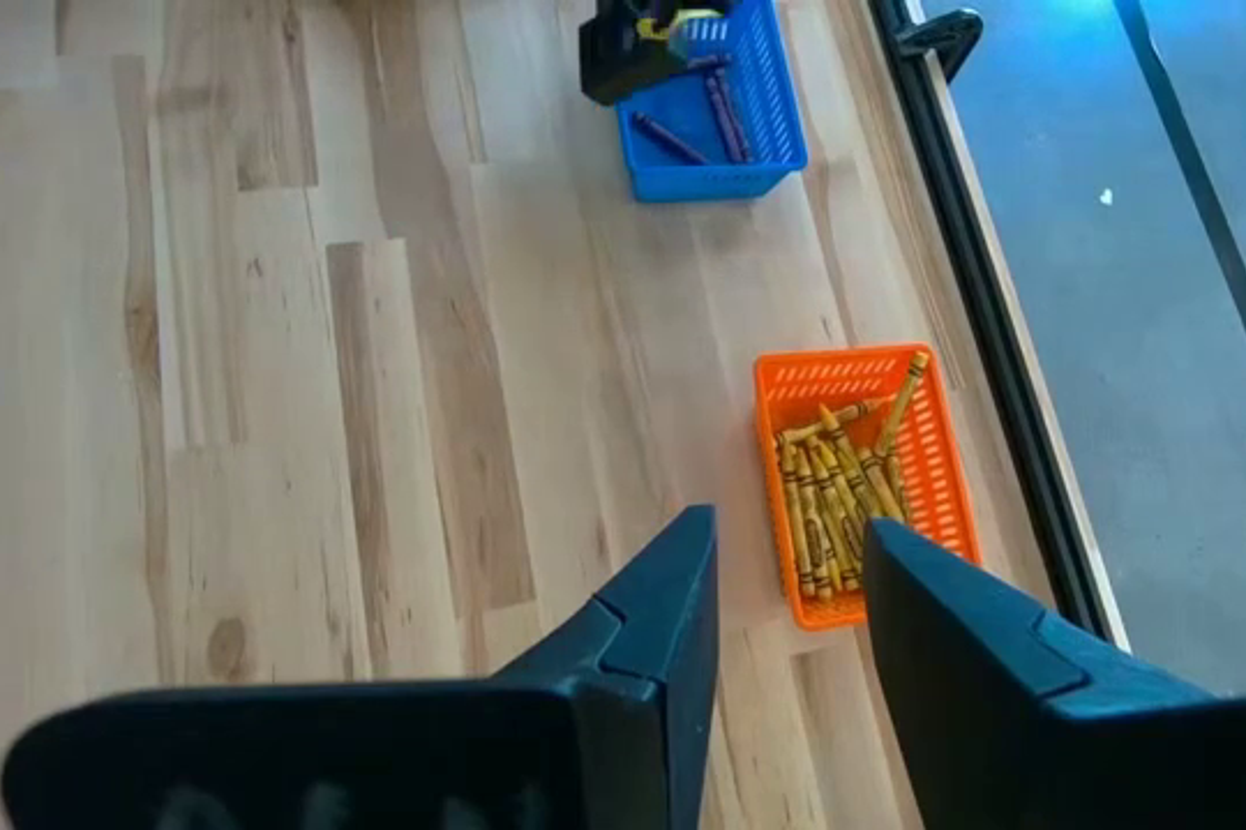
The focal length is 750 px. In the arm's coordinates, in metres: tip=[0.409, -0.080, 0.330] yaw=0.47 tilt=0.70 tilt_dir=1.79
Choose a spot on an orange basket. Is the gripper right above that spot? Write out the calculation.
Orange basket: pixel (875, 367)
Spot straight below the gripper: (633, 633)
Offset right in the image ≈ 0.134 m
Offset up in the image ≈ 0.153 m
Image right, in the arm's axes = (cos(yaw), sin(yaw)) = (cos(0.47), sin(0.47)) = (0.892, 0.453)
Image up, in the arm's axes = (-sin(yaw), cos(yaw)) = (-0.453, 0.892)
Move = offset right × image right + offset up × image up = 0.134 × (0.892, 0.453) + 0.153 × (-0.453, 0.892) = (0.050, 0.197) m
Goal = tip + move = (0.409, -0.080) + (0.050, 0.197) = (0.459, 0.117) m
Distance to move = √(0.050² + 0.197²) = 0.203 m
Lined up (within 0.02 m)? 0.203 ≥ 0.02, so no
